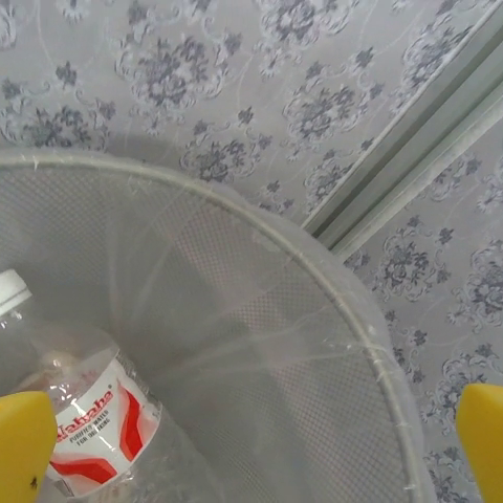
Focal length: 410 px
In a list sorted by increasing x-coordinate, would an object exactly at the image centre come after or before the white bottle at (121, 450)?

after

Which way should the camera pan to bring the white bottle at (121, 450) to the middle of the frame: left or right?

left

